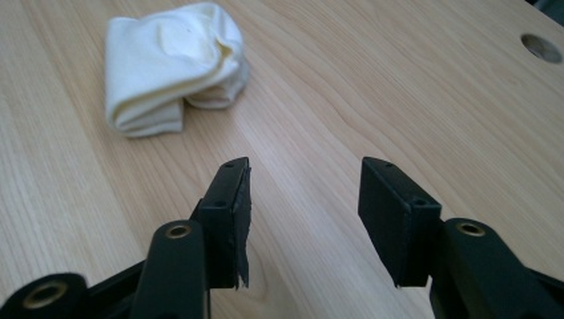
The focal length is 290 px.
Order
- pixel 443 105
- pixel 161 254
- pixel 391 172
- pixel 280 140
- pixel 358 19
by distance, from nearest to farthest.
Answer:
pixel 161 254 < pixel 391 172 < pixel 280 140 < pixel 443 105 < pixel 358 19

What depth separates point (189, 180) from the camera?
0.512 feet

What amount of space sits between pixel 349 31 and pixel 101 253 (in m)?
0.250

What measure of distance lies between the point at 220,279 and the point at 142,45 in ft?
0.463

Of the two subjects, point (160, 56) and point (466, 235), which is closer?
point (466, 235)

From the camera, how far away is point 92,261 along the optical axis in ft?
0.416

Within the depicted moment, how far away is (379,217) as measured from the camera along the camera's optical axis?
0.083m

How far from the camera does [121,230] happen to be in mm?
136

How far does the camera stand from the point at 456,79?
0.843 ft

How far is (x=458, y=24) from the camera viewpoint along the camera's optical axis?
12.20 inches

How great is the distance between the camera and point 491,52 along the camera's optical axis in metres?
0.294

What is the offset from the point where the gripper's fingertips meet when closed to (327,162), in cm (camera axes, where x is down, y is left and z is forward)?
(-0.4, -2.0, 6.9)

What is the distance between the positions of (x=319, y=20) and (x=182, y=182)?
19.3 centimetres

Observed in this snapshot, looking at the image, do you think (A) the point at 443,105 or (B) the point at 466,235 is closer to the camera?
(B) the point at 466,235

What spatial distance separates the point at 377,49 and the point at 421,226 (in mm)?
223

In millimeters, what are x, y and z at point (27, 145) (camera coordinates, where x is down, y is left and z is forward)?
(-7, 130, 147)

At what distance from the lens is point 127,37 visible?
0.541 feet

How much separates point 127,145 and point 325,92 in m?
0.136

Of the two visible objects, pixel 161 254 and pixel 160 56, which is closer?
pixel 161 254

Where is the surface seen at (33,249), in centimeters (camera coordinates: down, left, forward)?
(3.9, 10.7, 12.4)

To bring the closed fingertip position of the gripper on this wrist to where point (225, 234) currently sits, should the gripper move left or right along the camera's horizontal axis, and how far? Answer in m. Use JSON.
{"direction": "left", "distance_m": 0.023}

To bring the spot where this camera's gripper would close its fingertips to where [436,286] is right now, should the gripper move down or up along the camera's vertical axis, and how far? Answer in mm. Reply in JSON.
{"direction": "down", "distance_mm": 24}

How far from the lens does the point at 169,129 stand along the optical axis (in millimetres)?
167

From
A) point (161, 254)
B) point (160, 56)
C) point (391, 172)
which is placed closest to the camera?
point (161, 254)

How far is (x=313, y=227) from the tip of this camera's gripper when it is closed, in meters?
0.056

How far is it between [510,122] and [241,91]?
22.4 cm

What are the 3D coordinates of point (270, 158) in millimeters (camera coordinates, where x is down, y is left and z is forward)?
(0, 6, 174)
